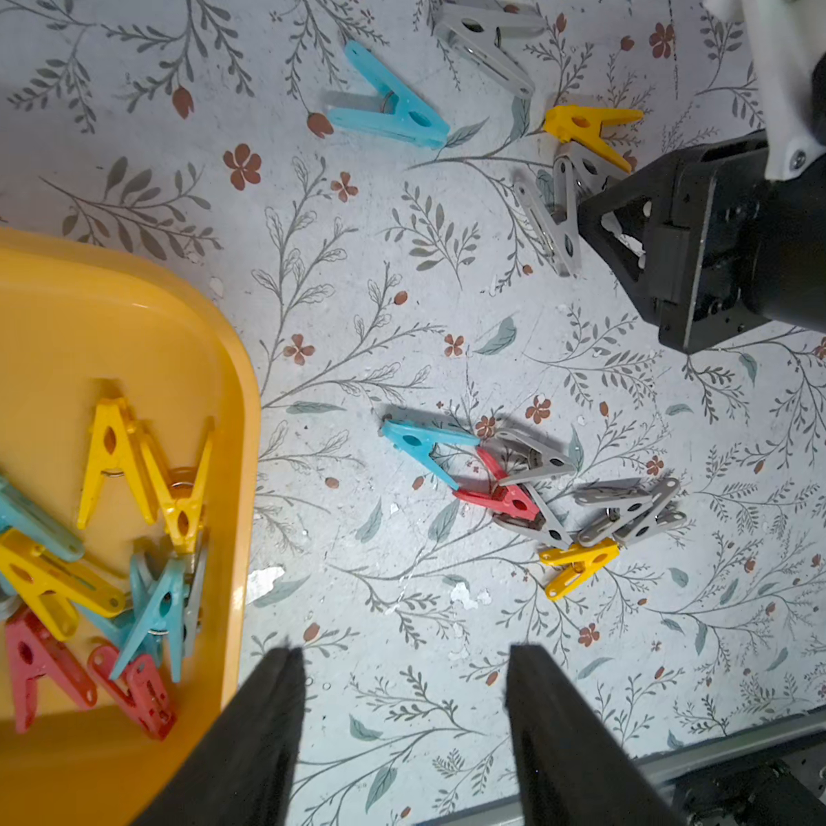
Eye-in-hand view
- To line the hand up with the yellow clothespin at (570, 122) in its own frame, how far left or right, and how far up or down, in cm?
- Move 8.1 cm right and 10.5 cm up.
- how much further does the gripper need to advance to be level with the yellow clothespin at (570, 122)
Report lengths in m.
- The yellow clothespin at (570, 122) is 0.217 m ahead.
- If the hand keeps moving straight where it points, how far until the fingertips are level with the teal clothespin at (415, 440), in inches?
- The teal clothespin at (415, 440): 6.2 in.
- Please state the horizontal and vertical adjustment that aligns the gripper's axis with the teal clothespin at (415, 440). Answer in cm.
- It's 0.1 cm left and 4.0 cm down.
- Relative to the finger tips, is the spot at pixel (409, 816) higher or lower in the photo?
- The spot at pixel (409, 816) is lower in the photo.
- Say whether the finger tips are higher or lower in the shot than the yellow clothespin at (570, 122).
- The finger tips are lower in the shot.
